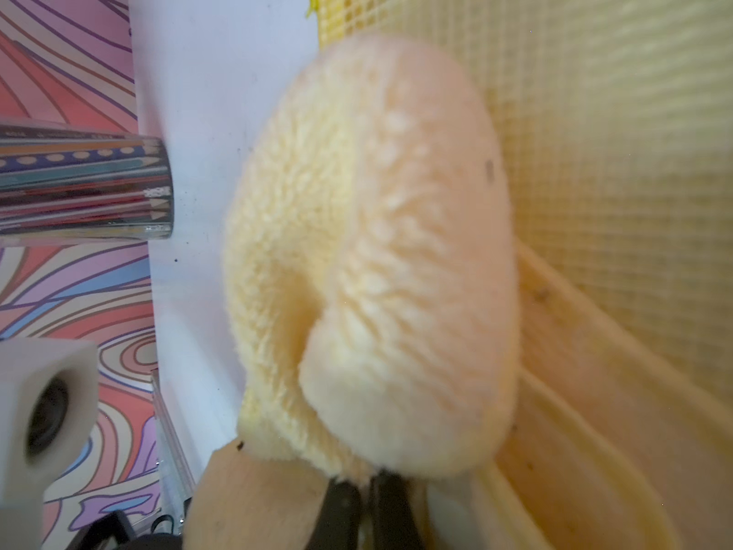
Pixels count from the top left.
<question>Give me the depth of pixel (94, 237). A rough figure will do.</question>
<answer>25 centimeters</answer>
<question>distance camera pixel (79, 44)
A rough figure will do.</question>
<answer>33 centimeters</answer>
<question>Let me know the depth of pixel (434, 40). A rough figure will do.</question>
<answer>7 centimeters</answer>
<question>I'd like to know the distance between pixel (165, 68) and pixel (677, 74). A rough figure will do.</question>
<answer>29 centimeters</answer>
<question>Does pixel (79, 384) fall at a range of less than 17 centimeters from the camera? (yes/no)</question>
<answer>yes</answer>
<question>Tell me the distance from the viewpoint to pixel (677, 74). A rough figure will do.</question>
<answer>4 centimeters</answer>
